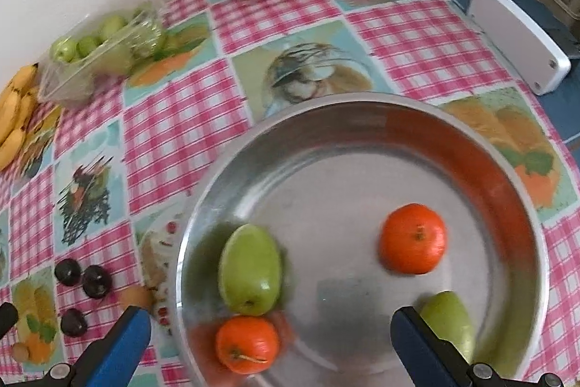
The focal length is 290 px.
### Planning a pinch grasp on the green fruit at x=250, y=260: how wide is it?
Somewhere near 4cm.

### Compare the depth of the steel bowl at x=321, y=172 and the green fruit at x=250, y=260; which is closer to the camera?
The green fruit sits closer.

